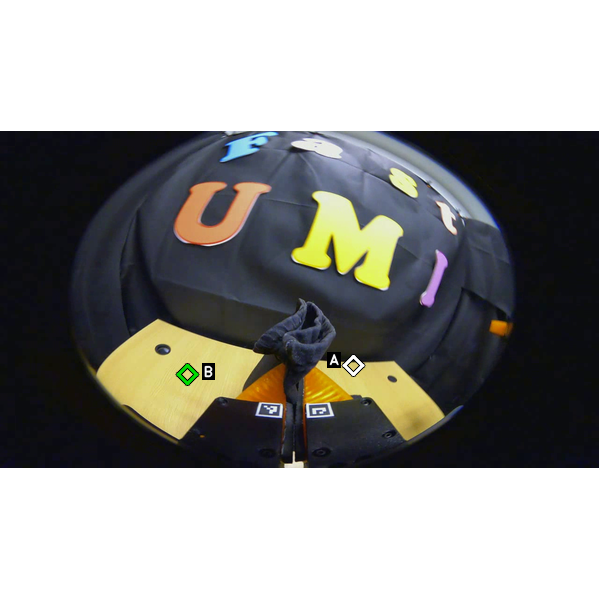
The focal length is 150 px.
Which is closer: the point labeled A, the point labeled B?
the point labeled B
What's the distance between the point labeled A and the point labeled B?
roughly 0.569 m
